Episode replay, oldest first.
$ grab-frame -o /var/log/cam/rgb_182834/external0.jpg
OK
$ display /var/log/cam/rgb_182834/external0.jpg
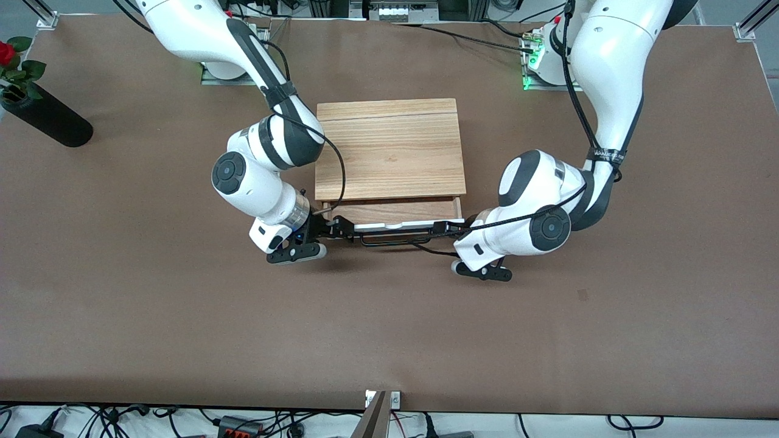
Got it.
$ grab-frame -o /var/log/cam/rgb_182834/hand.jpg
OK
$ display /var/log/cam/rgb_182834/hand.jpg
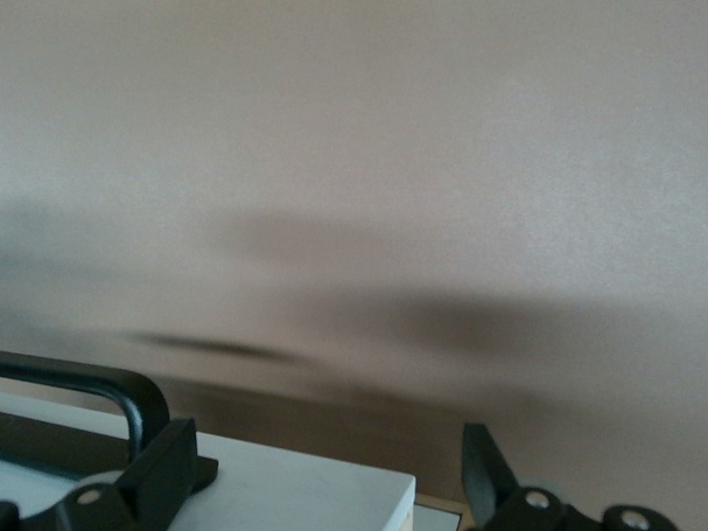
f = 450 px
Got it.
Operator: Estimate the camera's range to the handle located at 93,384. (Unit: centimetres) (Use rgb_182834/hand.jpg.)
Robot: 16.8
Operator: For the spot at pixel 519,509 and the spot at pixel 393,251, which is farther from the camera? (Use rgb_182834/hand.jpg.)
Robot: spot at pixel 393,251
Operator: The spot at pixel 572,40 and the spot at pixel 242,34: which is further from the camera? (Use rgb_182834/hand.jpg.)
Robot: spot at pixel 242,34
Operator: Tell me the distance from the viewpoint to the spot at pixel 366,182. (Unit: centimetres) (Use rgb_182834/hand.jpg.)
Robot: 28.7
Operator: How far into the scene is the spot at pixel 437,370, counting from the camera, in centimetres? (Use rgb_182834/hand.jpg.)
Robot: 27.1
